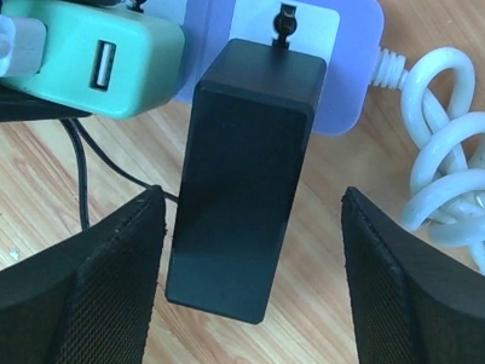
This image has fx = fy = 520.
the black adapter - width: 29 mm
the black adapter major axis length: 79 mm
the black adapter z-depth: 127 mm
